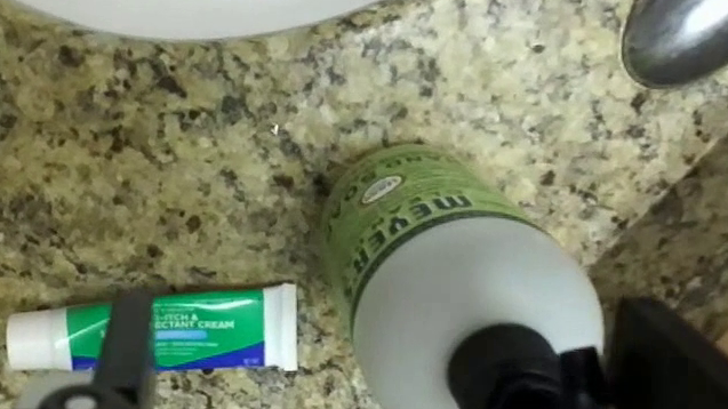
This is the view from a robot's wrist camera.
* **d(the green-and-white cream tube at pixel [214, 330], pixel [61, 160]) (m):** 0.091
* **range to the green-and-white cream tube at pixel [214, 330] (m):** 0.330
* **the bottle at pixel [470, 301] range from camera (m):** 0.210
* **shallower of pixel [61, 160] and pixel [682, 353]:** pixel [682, 353]
* **3D dist pixel [662, 165] to pixel [325, 117] (m):** 0.135
